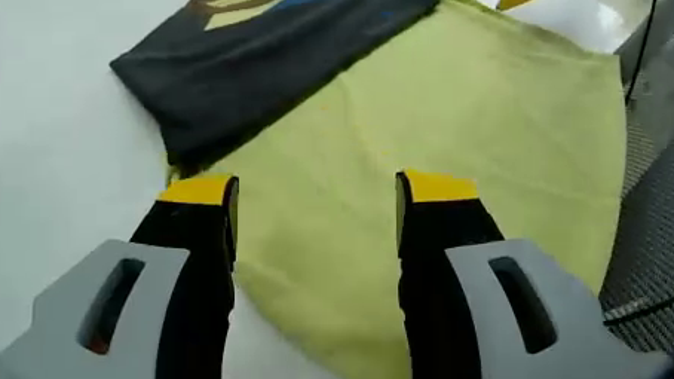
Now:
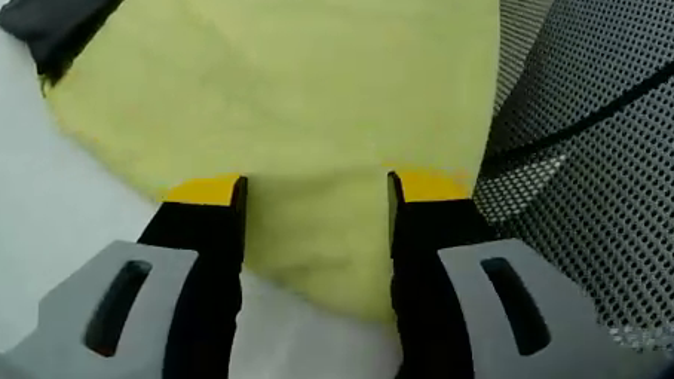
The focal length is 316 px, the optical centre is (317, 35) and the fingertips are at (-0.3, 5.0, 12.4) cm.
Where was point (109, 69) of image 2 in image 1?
[262, 187]
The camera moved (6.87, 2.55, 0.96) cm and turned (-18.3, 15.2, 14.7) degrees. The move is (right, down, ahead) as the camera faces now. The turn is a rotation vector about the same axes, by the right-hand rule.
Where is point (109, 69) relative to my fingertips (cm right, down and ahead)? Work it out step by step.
In image 1: (262, 187)
Lens distortion: too large to triangulate
Depth by eye: about 16.0 cm
Right of the camera: about -12.6 cm
Down from the camera: about 2.0 cm
From the fingertips = (right, down, depth) - fingertips = (-12.6, 2.0, 16.0) - (-0.3, 5.0, 12.4) = (-12.3, -3.0, 3.6) cm
Between the fingers? no
